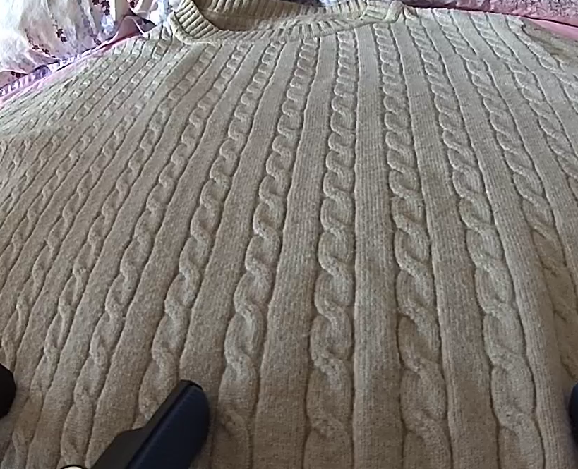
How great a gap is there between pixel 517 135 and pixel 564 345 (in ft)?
0.391

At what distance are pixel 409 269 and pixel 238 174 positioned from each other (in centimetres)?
9.3

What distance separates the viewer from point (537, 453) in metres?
0.085

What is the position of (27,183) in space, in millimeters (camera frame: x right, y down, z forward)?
(-163, -33, 230)

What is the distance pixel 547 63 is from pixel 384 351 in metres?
0.249

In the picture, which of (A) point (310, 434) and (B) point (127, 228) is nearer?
(A) point (310, 434)

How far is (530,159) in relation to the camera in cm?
17.3

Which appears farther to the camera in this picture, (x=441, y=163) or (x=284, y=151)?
(x=284, y=151)

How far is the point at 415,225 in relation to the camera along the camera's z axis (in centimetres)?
15.2

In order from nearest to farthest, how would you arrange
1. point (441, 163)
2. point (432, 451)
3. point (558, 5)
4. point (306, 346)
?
point (432, 451)
point (306, 346)
point (441, 163)
point (558, 5)

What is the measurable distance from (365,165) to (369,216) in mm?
34

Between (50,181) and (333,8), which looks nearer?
(50,181)

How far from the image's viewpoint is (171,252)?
0.543 feet

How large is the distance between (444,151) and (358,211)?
57 mm

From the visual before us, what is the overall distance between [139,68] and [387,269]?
308 mm

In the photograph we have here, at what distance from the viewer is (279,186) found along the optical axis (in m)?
0.184

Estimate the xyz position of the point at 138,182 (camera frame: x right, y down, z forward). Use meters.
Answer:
(-0.076, -0.026, 0.207)

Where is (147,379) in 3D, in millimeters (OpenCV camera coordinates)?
(-46, 44, 126)

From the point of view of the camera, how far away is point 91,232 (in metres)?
0.184

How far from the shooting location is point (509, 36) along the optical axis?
281mm

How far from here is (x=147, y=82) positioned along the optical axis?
0.313 m

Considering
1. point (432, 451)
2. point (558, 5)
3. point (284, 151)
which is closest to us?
point (432, 451)

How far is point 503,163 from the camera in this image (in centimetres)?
17.3
